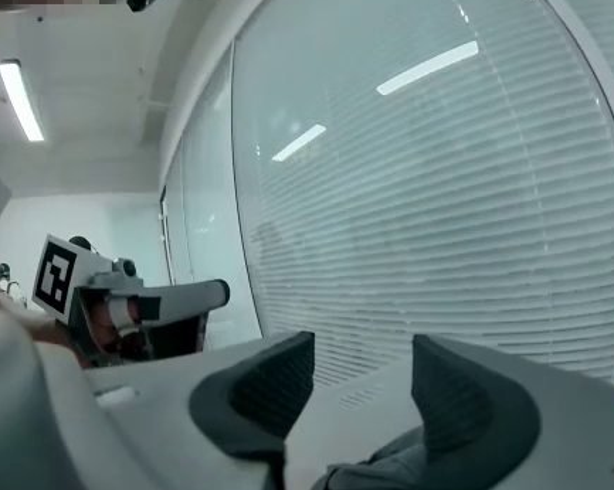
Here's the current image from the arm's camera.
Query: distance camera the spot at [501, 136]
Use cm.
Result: The depth is 22.6 cm.
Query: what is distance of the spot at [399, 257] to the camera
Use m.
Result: It's about 0.410 m away.
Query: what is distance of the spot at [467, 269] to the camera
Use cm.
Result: Roughly 30.7 cm.
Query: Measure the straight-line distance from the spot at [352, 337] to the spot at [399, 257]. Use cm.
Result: 26.9 cm or so.
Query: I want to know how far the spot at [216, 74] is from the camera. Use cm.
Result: Estimated at 112.7 cm.
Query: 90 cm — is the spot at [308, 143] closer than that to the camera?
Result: Yes.
